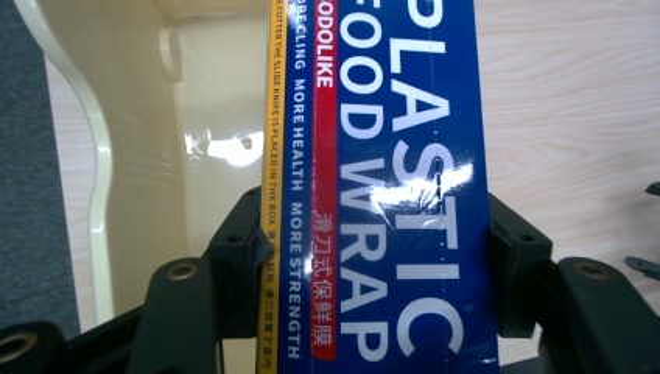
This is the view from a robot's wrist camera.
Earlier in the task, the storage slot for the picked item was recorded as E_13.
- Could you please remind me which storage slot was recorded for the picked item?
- Slot E_13
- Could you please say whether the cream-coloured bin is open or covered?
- Open at the top
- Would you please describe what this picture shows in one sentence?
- A black gripper holds a blue box of plastic food wrap above a light wood-grain surface, with a cream-coloured bin on the left.
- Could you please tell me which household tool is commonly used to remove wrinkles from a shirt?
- A clothes iron
- Tell me the distance between the camera and the food wrap box located at <382, 194>. Reply in plain English.
- Close to 82 mm.
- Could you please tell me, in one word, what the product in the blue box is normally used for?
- Wrapping
